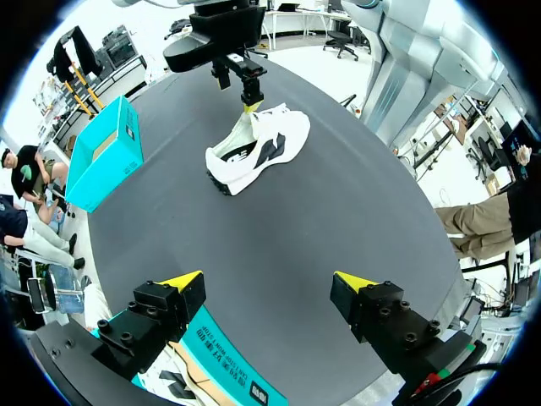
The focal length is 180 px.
Operator: For this image, determine the depth of the shoe at pixel column 258, row 148. Answer in m.
Robot: The depth is 0.341 m.
Operator: For this image, determine the depth of the point at column 243, row 341. Answer in m.
Robot: Looks like 0.294 m.
Operator: Where along the depth axis is the point at column 220, row 264, counting from the camera, in m?
Robot: The depth is 0.352 m.
Operator: Estimate, in the real 3D scene, the distance from the point at column 353, row 234 to the shoe at pixel column 258, row 148. Answer in m.
Robot: approx 0.277 m
Operator: Could you estimate how far the point at column 174, row 239 is from the camera, in m?
Robot: 0.370 m or so.
Operator: I want to know how far the point at column 353, row 234 is from the camera. Answer in m.
Robot: Estimated at 0.364 m.
Operator: Pick the farther one: the point at column 374, row 218 or the point at column 342, row 131.
Robot: I think the point at column 342, row 131.
